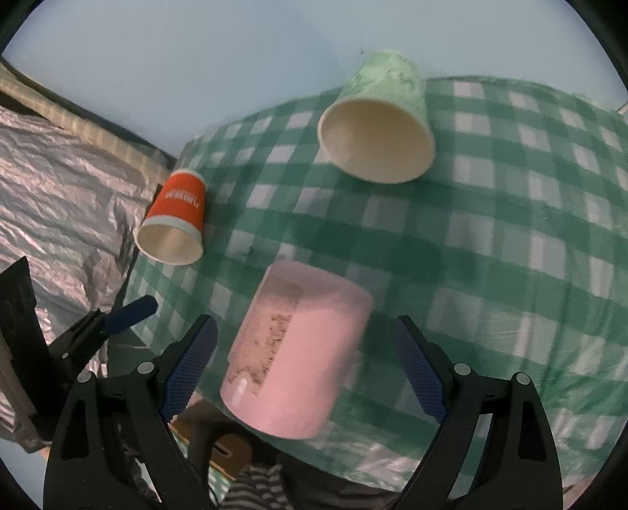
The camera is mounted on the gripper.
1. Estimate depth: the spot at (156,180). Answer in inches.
19.4 in.
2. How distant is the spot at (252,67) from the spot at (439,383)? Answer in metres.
0.370 m.
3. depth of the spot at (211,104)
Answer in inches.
13.2 in.
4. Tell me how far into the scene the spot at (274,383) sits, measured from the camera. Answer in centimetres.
11.0 cm.
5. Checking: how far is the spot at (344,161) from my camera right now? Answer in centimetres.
18.8 cm.
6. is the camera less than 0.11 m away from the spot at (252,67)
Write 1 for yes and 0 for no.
0
